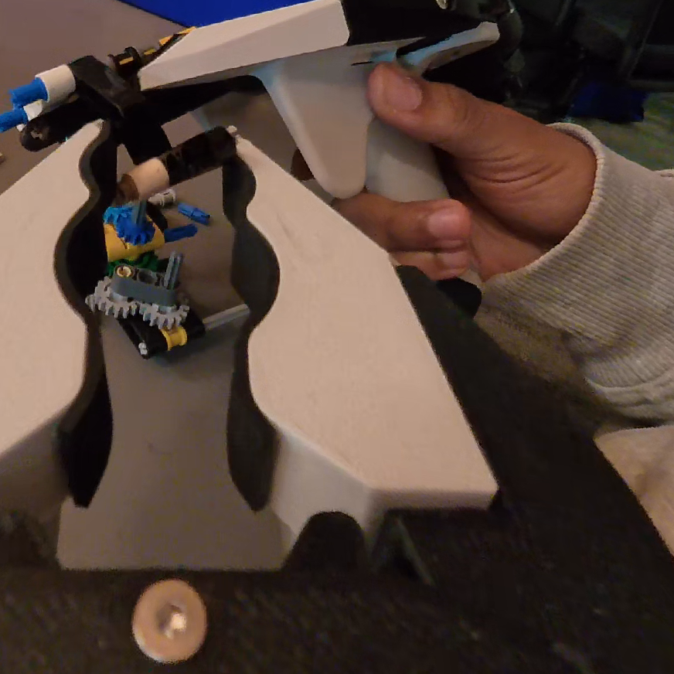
Tell me the distance between the lego assembly near <145, 290> and the surface at <197, 333>. Use centimetres. Use a full sentence.
The distance from the lego assembly near <145, 290> to the surface at <197, 333> is 2.6 centimetres.

hey which is further back, the lego assembly near <145, 290> or the surface at <259, 305>
Use a full sentence.
Of the pair the lego assembly near <145, 290> and the surface at <259, 305>, the one farther out is the lego assembly near <145, 290>.

Could you estimate how far the surface at <355, 69> is from the camera? Use centimetres. Use a full sentence.
Relative to the camera, the surface at <355, 69> sits at a depth of 19.3 centimetres.

Taking depth into account, what's the distance between the surface at <587, 23> and the surface at <280, 329>? Use centimetres. Use a full sentence.
From the surface at <587, 23> to the surface at <280, 329> it is 177.4 centimetres.

The surface at <11, 280> is how far from the camera? Use centimetres. Use a full sentence.
Seen from the camera, the surface at <11, 280> lies at a depth of 8.2 centimetres.

Between the surface at <509, 158> and the surface at <587, 23>, what's closest to the camera? Use a full sentence.
In the depth comparison of the surface at <509, 158> and the surface at <587, 23>, the closer one is the surface at <509, 158>.

From the camera, how far is the surface at <197, 333>? Use centimetres. Use a full sentence.
Measured from the camera, the surface at <197, 333> is 21.9 centimetres away.

